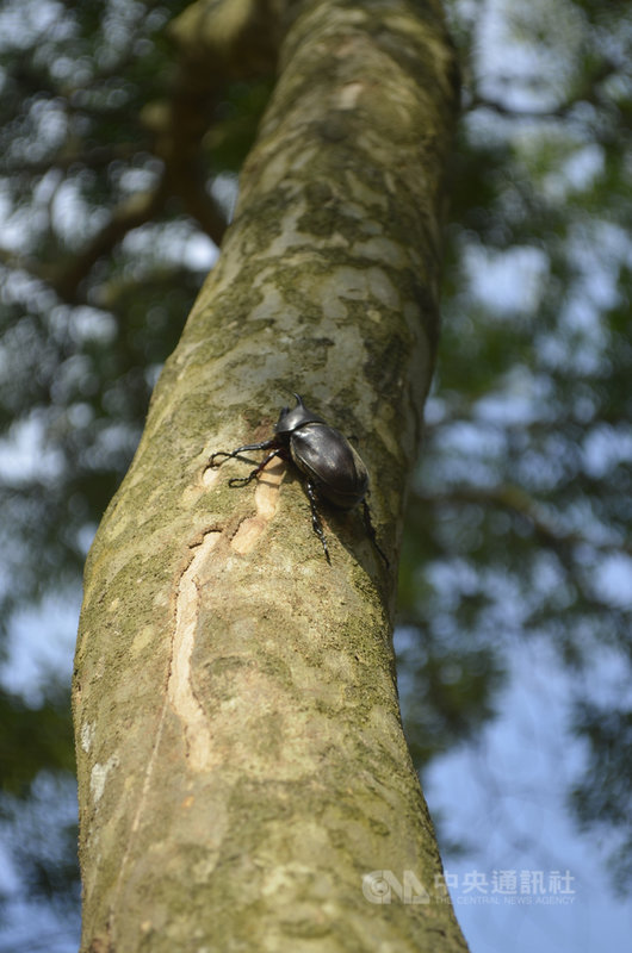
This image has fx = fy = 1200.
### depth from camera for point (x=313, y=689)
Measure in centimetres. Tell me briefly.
Around 28.0 cm.

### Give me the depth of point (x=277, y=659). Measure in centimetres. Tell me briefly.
Estimated at 28.3 cm.

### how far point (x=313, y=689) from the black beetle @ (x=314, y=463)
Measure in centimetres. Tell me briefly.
Somewhere around 7.2 cm.

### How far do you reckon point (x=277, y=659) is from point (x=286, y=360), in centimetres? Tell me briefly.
About 10.9 cm, straight-line.

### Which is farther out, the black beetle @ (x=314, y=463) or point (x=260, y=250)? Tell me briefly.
The farther one is point (x=260, y=250).

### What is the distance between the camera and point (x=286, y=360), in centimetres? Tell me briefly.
The camera is 35.9 cm from point (x=286, y=360).

